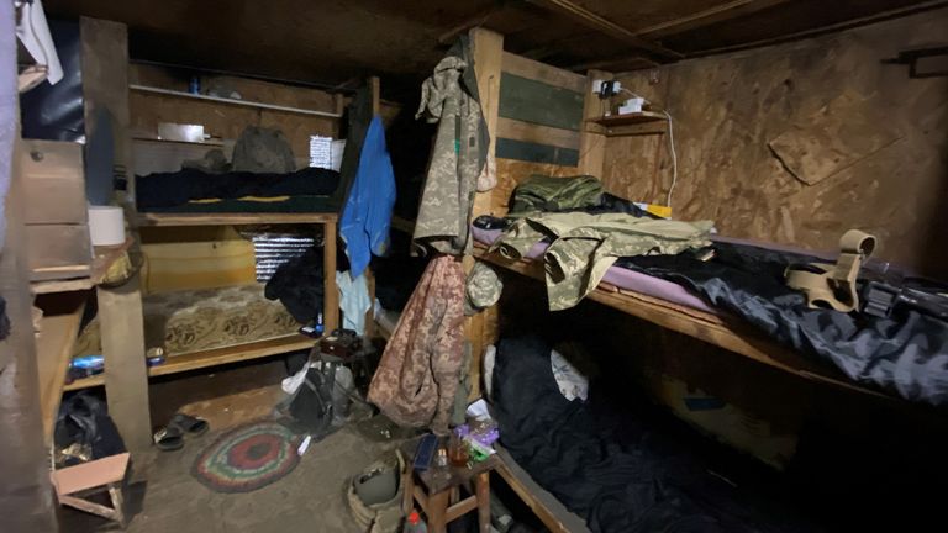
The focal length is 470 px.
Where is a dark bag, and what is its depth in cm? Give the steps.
Position in the image: (85, 431)
Edge pixels: (72, 396), (95, 458)
Size in the image = √((95 − 72)² + (458 − 396)²) = 66 px
Actual size ≈ 30.2 cm
Distance = focal length × actual size ÷ size in the image = 470 × 30.2 ÷ 66 = 215.1 cm
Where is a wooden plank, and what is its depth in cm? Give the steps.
Position in the image: (698, 328)
Edge pixels: (475, 247), (894, 399)
Size in the image = √((894 − 475)² + (399 − 247)²) = 446 px
Actual size ≈ 112.4 cm
Distance = focal length × actual size ÷ size in the image = 470 × 112.4 ÷ 446 = 118.4 cm
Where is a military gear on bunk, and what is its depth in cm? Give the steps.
Position in the image: (594, 247)
Edge pixels: (493, 249), (710, 230)
Size in the image = √((710 − 493)² + (249 − 230)²) = 218 px
Actual size ≈ 68.6 cm
Distance = focal length × actual size ÷ size in the image = 470 × 68.6 ÷ 218 = 147.9 cm
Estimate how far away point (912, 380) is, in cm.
94.0
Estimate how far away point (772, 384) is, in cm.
193.0
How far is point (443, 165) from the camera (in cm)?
189.5
